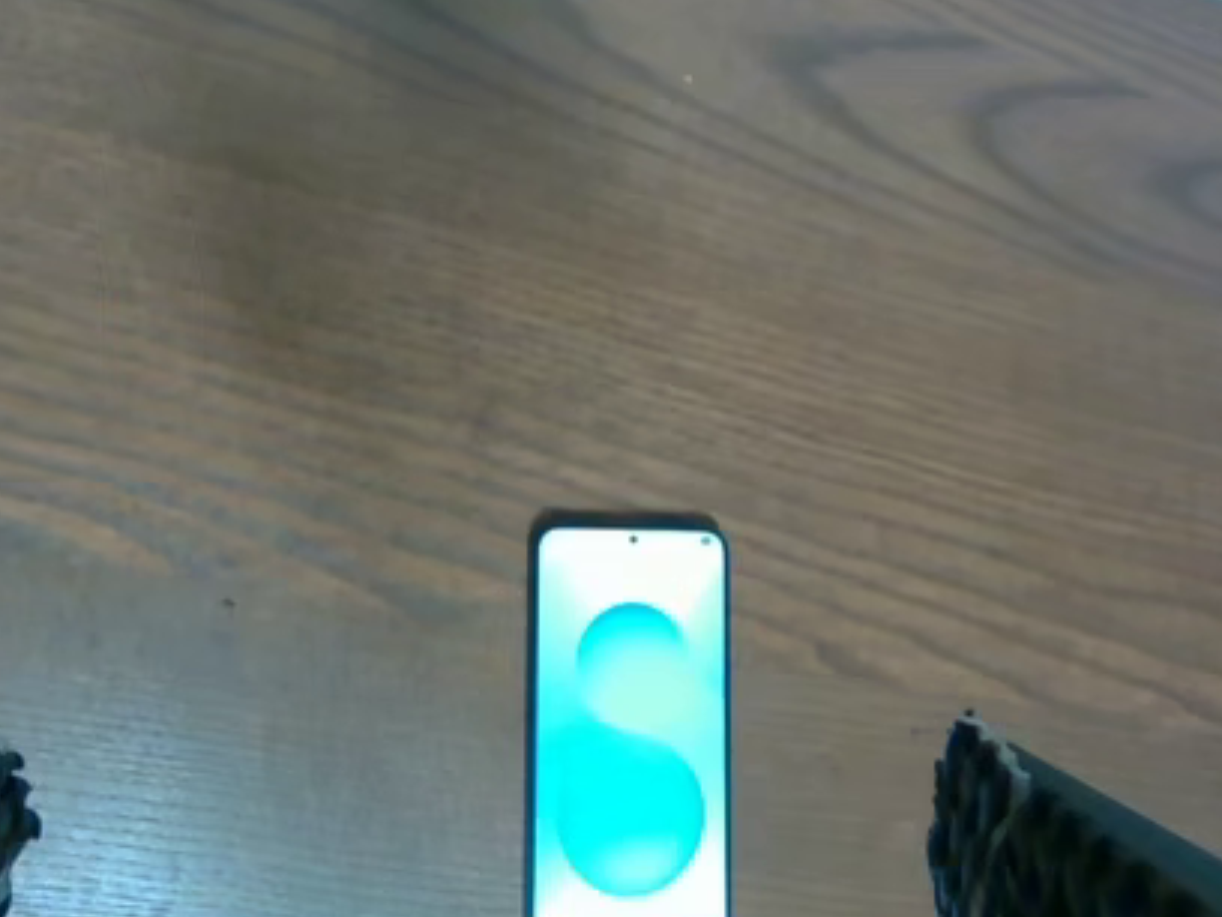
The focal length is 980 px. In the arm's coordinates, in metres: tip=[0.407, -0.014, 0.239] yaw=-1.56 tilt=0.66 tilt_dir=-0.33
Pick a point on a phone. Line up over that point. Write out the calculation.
Phone: at (630, 570)
Going straight down, the gripper lands at: (298, 658)
Gap right in the picture ≈ 0.116 m
Gap up in the picture ≈ 0.032 m
Picture right, in the arm's axes = (cos(yaw), sin(yaw)) = (cos(-1.56), sin(-1.56)) = (0.011, -1.000)
Picture up, in the arm's axes = (-sin(yaw), cos(yaw)) = (1.000, 0.011)
Move = gap right × picture right + gap up × picture up = 0.116 × (0.011, -1.000) + 0.032 × (1.000, 0.011) = (0.033, -0.116) m
Target = tip + move = (0.407, -0.014) + (0.033, -0.116) = (0.440, -0.130) m
Distance to move = √(0.033² + (-0.116)²) = 0.121 m
Lined up before the move (within 0.02 m)? 0.121 ≥ 0.02, so no
